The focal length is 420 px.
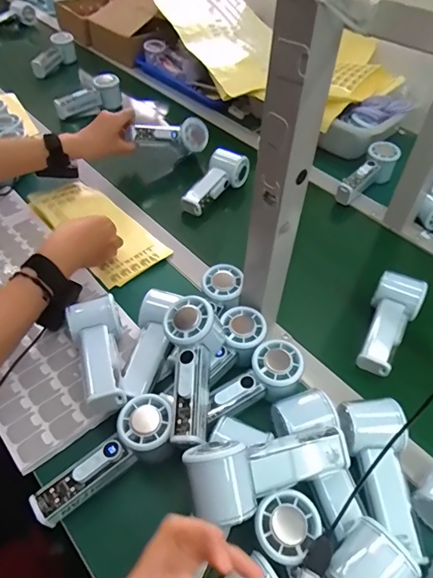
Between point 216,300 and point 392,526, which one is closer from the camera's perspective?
point 392,526

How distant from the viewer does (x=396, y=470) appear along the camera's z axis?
1.382 ft

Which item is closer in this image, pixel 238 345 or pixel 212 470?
pixel 212 470

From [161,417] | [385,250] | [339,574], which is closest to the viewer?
[339,574]

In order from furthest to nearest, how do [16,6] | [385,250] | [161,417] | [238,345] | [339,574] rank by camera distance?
[16,6] > [385,250] > [238,345] > [161,417] > [339,574]

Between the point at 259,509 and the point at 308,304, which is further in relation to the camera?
the point at 308,304

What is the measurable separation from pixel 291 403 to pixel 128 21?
128.1 cm

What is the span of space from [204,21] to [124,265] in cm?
77.2

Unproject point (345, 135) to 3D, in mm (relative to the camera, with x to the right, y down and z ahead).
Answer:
(256, -305, 831)

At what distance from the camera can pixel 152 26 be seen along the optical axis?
1.110m

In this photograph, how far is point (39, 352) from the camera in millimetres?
528

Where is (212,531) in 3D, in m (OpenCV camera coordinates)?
(-0.002, 0.145, 0.249)

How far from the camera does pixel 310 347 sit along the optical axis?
94.6 centimetres

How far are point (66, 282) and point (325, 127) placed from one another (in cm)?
58.1

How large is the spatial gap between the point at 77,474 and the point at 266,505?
0.182 m

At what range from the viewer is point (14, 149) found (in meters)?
0.655

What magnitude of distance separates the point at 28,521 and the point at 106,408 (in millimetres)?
342

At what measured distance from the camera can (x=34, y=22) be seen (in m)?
1.453

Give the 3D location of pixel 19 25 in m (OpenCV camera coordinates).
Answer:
(-0.669, -0.895, 1.422)

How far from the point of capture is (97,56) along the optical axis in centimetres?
122.4

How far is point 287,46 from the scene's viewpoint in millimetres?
308

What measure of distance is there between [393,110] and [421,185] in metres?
0.284

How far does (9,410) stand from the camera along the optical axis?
0.475 m
